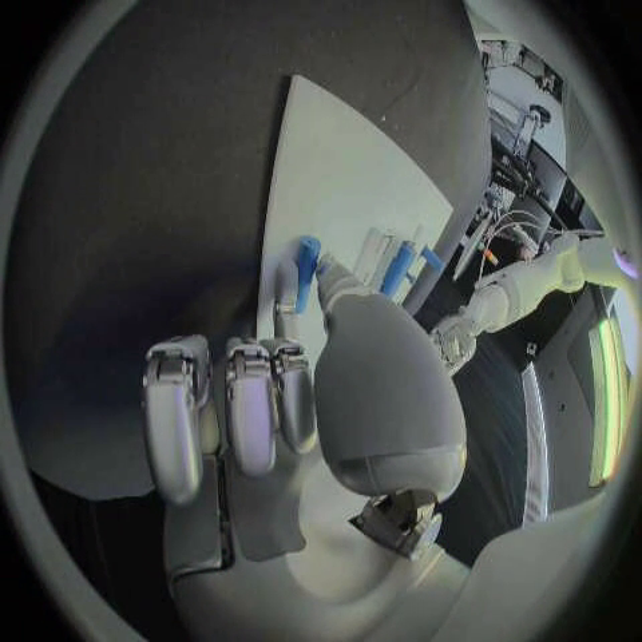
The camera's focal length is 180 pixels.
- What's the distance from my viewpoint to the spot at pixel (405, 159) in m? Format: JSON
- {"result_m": 0.135}
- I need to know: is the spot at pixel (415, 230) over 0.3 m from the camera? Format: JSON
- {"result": false}
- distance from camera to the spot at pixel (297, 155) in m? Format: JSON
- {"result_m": 0.084}
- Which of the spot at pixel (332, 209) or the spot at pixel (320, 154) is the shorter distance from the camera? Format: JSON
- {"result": "spot at pixel (320, 154)"}
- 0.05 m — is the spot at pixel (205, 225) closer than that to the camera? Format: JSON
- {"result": false}
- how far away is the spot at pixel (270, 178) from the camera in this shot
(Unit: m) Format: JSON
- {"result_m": 0.086}
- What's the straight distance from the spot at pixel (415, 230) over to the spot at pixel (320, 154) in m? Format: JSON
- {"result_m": 0.203}
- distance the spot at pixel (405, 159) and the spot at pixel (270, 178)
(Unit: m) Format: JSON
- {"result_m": 0.135}
